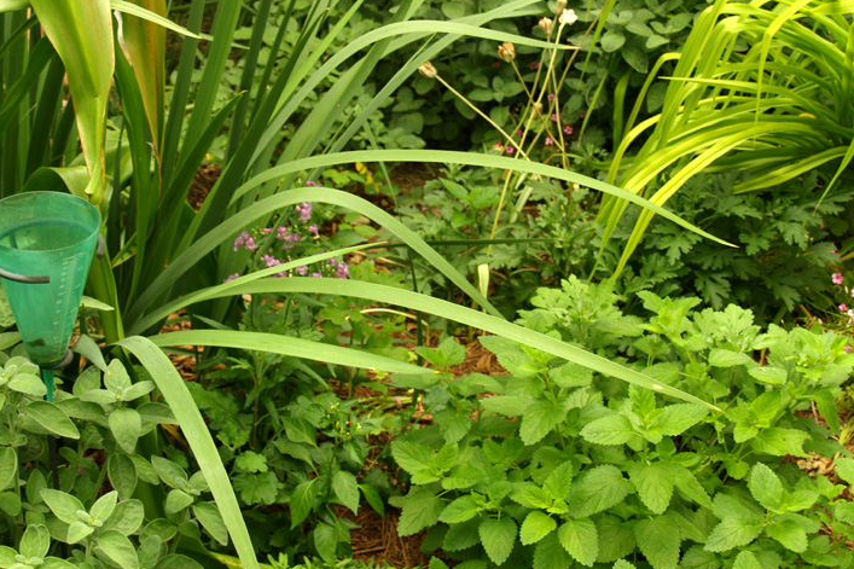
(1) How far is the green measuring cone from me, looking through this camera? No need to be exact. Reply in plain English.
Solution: Somewhere near 4 feet.
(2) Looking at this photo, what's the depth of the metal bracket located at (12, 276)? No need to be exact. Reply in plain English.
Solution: Maybe 4 feet.
